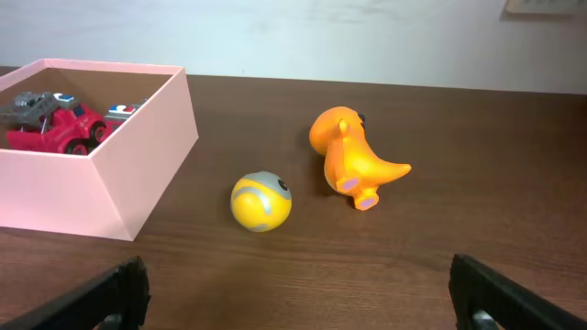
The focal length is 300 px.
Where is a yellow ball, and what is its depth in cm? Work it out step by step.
Location: (261, 202)
Edge pixels: (232, 211), (290, 191)
Apparent span = √((290 − 232)² + (211 − 191)²) = 61 px
Real span ≈ 5.5 cm
Distance from the camera = focal length × real span ÷ apparent span = 300 × 5.5 ÷ 61 = 27.0 cm
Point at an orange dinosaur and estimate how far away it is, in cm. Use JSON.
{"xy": [353, 157], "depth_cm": 29.6}
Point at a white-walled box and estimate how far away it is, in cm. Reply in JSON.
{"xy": [138, 157], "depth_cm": 28.1}
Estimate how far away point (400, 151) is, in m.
0.412
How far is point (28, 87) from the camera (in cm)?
36.3
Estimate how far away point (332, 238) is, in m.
0.292
